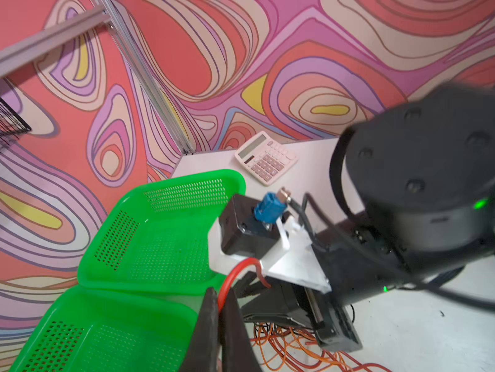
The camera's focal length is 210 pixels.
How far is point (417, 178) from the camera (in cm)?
9.3
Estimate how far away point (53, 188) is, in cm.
46.6
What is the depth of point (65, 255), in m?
0.48
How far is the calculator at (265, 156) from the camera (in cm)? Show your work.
Actual size ≈ 11.9 cm
Edge pixels: (249, 172), (279, 143)
Size in the image = √((279 − 249)² + (172 − 143)²) = 42 px
Distance = focal length × actual size ÷ size in the image = 210 × 11.9 ÷ 42 = 59.5 cm
